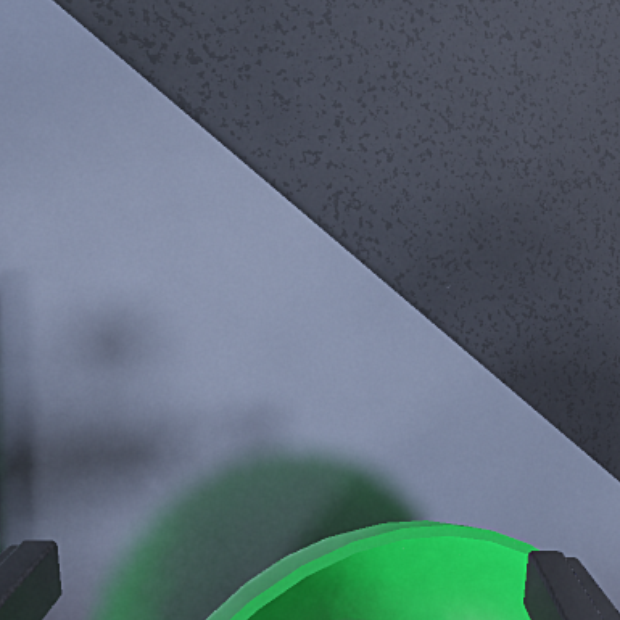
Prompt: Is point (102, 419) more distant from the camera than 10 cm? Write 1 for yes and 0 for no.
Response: 1

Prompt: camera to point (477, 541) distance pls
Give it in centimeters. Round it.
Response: The camera is 17 cm from point (477, 541).

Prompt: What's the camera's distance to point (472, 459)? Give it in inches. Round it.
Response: Roughly 9 in.

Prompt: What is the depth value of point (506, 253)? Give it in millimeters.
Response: 235 mm from the camera.

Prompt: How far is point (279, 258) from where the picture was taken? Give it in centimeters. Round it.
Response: Roughly 20 cm from the viewpoint.

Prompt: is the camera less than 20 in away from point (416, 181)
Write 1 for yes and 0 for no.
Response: 1

